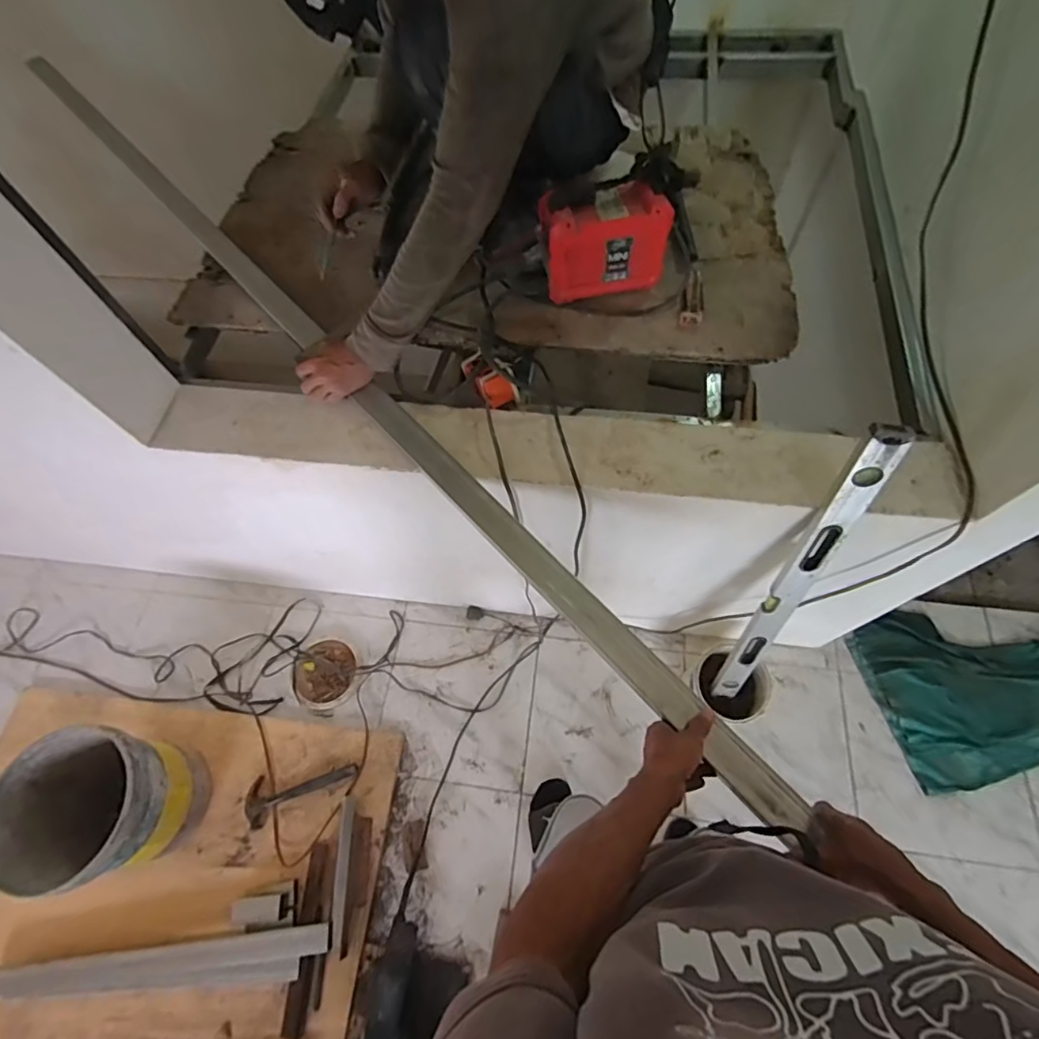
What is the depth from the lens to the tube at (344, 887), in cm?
124.6
